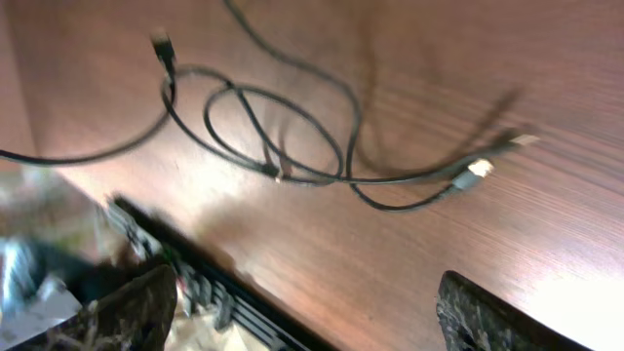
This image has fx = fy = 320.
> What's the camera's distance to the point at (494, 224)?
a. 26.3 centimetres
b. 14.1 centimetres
a
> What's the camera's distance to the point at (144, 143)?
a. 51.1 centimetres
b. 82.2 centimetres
a
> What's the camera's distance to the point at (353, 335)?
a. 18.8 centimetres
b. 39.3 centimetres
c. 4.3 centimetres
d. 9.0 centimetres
b
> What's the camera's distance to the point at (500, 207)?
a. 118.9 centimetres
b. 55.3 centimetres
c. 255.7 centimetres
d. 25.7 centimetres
d
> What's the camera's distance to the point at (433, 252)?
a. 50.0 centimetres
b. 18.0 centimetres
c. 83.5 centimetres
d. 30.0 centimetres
d
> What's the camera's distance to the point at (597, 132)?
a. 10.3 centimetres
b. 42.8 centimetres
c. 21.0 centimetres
c
